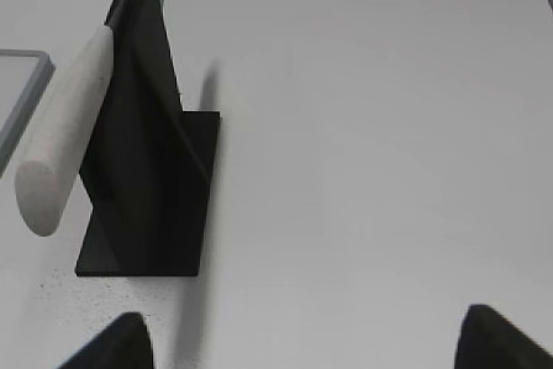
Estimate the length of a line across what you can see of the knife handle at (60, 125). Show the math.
True size ≈ 2.3 cm
Edges: (39, 118), (89, 136)
Size in the image = sqrt((89 - 39)^2 + (136 - 118)^2) = 53 px
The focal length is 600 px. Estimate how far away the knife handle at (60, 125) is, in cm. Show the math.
Distance = focal length * true size / size in the image = 600 * 2.3 / 53 = 26.0 cm
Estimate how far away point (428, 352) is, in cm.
35.7
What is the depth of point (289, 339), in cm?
36.2
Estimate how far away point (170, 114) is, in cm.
38.7
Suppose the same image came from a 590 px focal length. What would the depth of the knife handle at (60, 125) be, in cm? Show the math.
Distance = focal length * true size / size in the image = 590 * 2.3 / 53 = 25.6 cm
